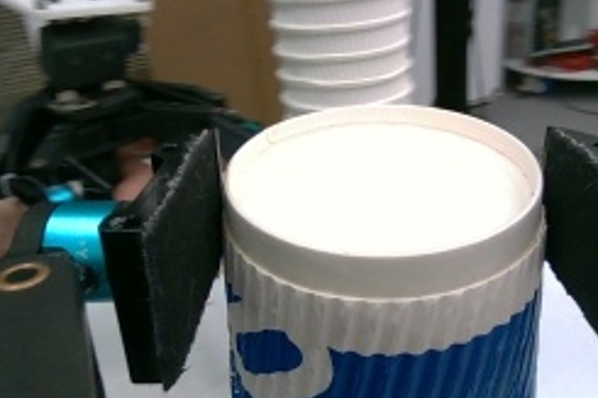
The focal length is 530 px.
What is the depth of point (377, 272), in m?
0.076
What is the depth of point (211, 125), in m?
0.312
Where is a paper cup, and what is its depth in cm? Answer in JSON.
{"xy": [384, 218], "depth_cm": 8.6}
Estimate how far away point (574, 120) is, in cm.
255.2
